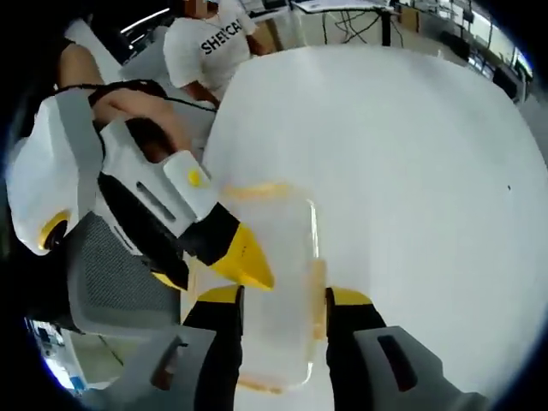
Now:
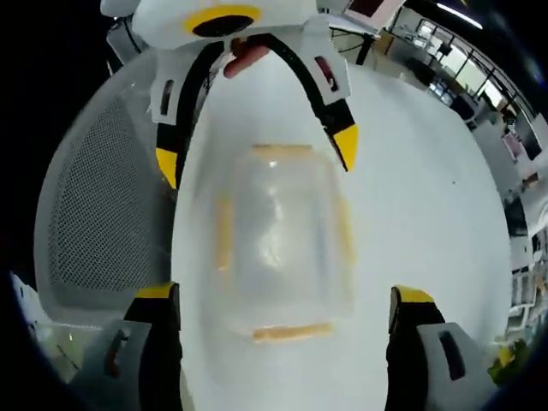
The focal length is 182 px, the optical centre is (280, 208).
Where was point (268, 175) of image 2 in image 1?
[266, 207]
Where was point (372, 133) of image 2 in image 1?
[403, 132]
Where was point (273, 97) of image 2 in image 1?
[281, 106]
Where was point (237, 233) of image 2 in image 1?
hidden
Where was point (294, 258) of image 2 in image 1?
[286, 303]
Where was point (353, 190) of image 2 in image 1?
[371, 219]
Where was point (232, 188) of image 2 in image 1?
hidden
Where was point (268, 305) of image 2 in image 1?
[256, 343]
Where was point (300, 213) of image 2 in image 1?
[297, 253]
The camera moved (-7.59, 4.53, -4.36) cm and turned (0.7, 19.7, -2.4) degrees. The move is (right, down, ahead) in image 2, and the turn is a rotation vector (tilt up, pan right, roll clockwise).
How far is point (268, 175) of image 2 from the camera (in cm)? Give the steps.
Same point in image 1: (266, 207)
Lens distortion: small
Without the rotation = (266, 207) rotated by (-0.7, -19.7, 2.4) degrees = (199, 207)
Parallax in x = 199 − 268 = -69 px
Pixels from centre = 199 − 280 = -81 px
Depth = (focal length × move right − pixels from centre × move ahead) ÷ parallax = (182 × (-7.59) − (-81) × (-4.36)) ÷ (-69) = (-1381.38 − 353.16) ÷ (-69) = -1734.54 ÷ (-69) = 25.1 cm
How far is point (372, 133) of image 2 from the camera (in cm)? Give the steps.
Same point in image 1: (403, 132)
Lens distortion: too large to triangulate
Estimated depth ≈ 31.2 cm
